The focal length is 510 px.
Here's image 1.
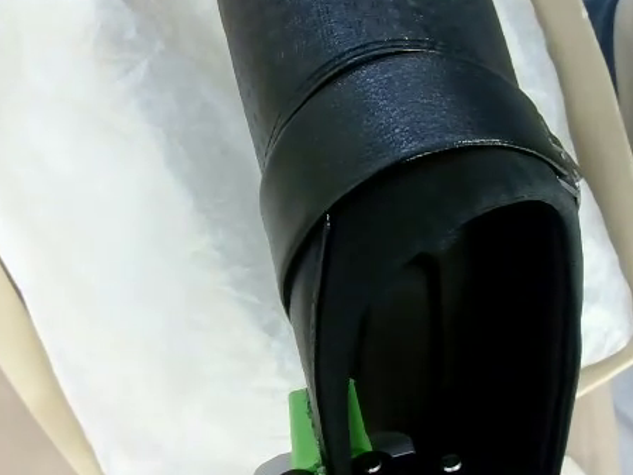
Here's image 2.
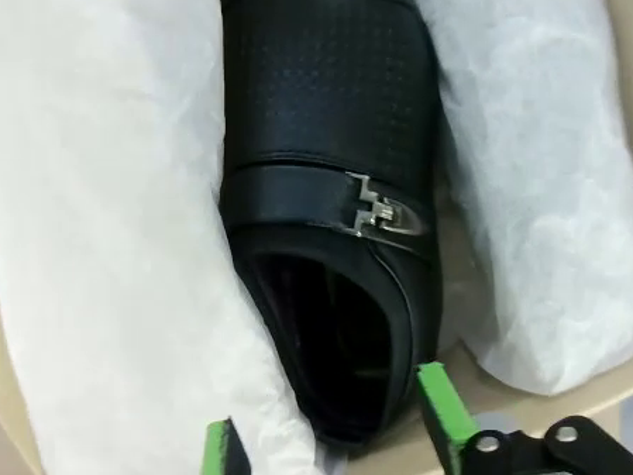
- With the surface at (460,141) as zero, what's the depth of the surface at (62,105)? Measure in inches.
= -1.4
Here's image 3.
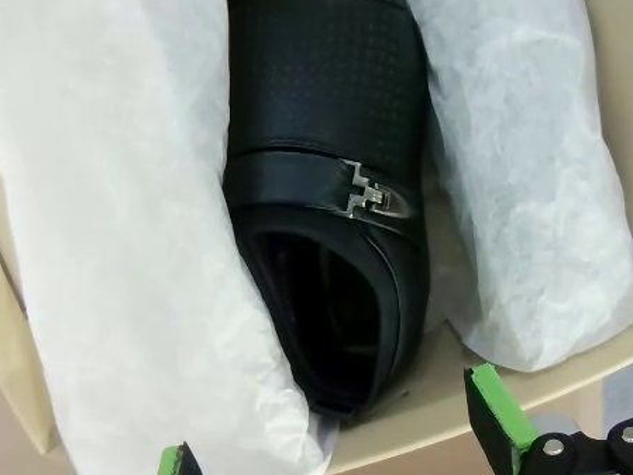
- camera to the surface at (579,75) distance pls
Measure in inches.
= 7.8
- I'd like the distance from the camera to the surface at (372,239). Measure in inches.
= 8.0
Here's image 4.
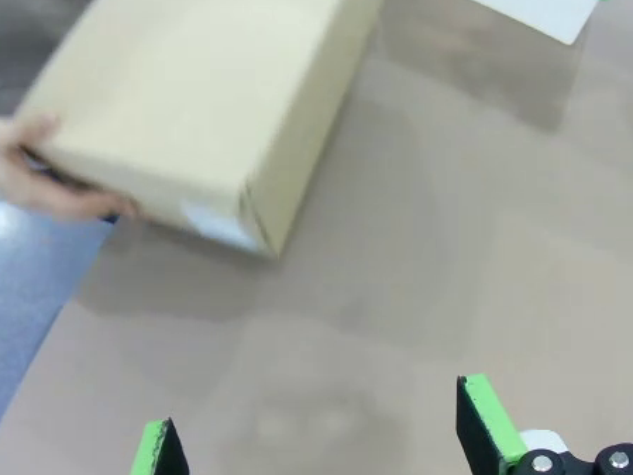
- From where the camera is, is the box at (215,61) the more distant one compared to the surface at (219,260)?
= nope
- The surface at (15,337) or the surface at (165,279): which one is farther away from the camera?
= surface at (15,337)
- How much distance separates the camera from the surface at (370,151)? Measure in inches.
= 21.6
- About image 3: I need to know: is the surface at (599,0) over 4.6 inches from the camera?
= yep
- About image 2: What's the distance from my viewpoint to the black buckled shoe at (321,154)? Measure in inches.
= 7.1
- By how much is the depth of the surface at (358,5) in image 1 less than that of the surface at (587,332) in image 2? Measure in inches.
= 3.4
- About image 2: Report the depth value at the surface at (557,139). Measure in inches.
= 7.3
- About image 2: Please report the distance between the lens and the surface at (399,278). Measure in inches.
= 7.3
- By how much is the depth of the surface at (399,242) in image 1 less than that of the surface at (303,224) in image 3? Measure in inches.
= 4.1
